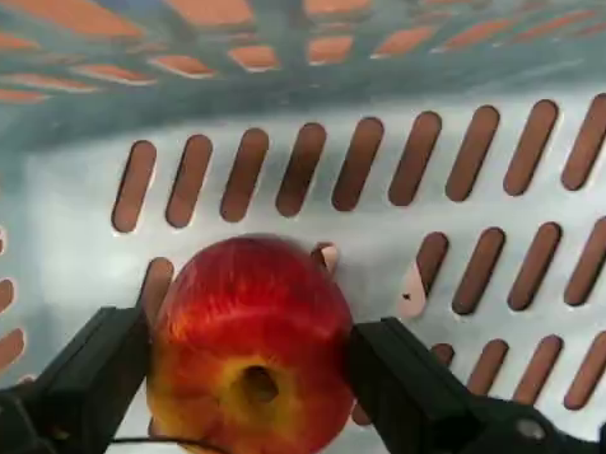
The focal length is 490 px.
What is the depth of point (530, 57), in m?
0.178
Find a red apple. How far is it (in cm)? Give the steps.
Location: (248, 302)
Opposite edges: (152, 350), (343, 350)
Size in the image = 343 - 152 = 191 px
Real size ~ 5.3 cm
Depth = focal length * real size / size in the image = 490 * 5.3 / 191 = 13.6 cm
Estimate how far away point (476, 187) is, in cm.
18.8
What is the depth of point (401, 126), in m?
0.185
